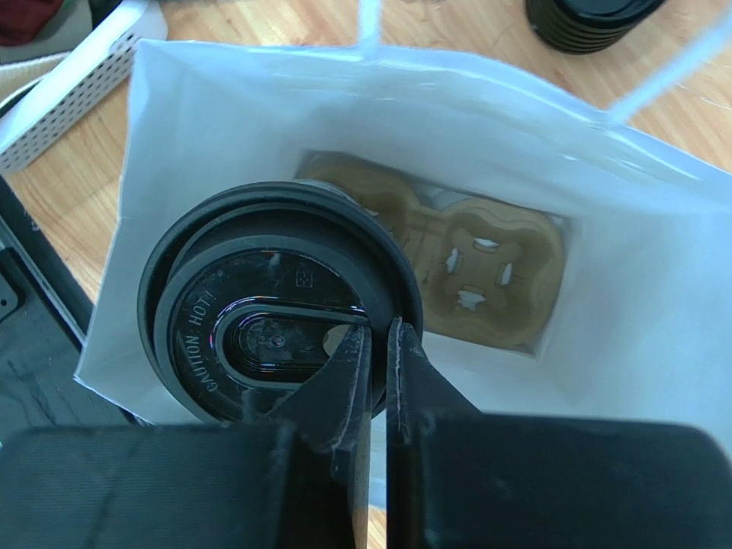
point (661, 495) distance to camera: 3.0 centimeters
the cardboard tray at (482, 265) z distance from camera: 36.5 centimeters
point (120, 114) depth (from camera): 43.6 centimeters
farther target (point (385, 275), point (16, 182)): point (16, 182)
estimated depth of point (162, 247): 14.7 centimeters
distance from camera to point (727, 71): 37.4 centimeters
